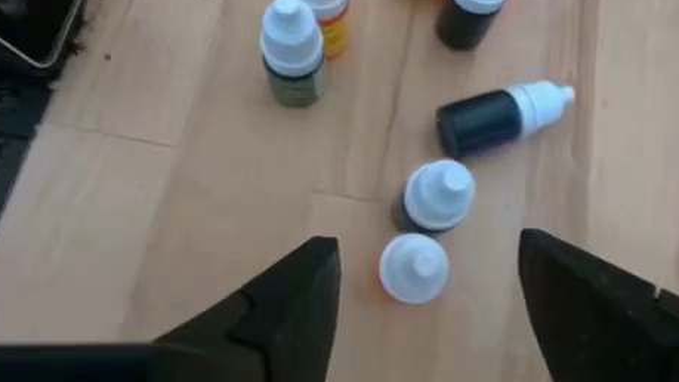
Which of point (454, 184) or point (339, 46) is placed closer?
point (454, 184)

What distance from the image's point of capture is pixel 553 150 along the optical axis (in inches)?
6.42

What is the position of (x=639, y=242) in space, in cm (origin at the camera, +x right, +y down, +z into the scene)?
(10.4, 1.8, 15.7)

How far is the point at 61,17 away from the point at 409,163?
12.0 cm

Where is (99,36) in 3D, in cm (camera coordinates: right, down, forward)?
(-8.2, -5.3, 17.0)

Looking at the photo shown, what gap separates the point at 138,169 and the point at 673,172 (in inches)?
7.30

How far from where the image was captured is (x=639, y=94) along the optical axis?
16.8cm

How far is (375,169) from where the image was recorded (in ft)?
0.529

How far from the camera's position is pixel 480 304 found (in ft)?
0.500

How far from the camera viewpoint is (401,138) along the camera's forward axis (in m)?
0.163

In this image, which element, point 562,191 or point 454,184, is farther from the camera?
point 562,191

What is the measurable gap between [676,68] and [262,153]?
0.522ft

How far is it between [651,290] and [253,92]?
0.133m

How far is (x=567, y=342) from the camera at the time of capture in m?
0.080

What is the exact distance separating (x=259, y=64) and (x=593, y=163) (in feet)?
0.404

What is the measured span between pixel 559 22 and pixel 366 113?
84 millimetres

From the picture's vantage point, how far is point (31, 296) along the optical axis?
0.501 feet

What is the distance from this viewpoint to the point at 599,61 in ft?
0.559

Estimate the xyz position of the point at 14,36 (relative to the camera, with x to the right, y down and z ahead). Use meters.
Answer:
(-0.091, -0.044, 0.142)

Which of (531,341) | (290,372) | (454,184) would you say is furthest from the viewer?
(531,341)

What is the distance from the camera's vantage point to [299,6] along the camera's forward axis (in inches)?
4.77

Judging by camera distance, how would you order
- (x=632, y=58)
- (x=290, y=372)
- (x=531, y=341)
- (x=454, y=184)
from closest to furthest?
1. (x=290, y=372)
2. (x=454, y=184)
3. (x=531, y=341)
4. (x=632, y=58)

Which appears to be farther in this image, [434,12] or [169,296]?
[434,12]
